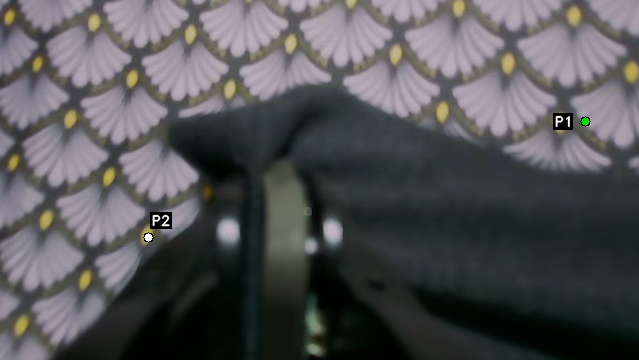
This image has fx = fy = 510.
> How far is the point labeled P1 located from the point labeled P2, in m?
0.155
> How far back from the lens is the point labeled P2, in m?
0.179
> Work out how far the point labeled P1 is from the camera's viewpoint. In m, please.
0.184
